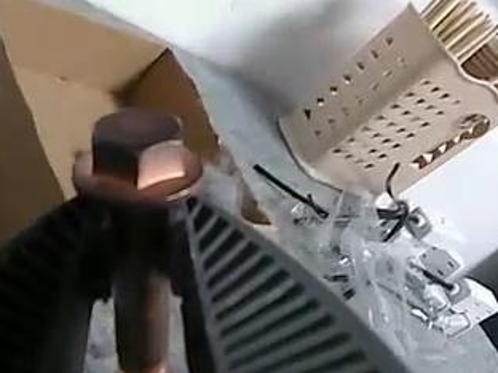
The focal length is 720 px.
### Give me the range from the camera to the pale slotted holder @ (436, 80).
About 58.9 centimeters.

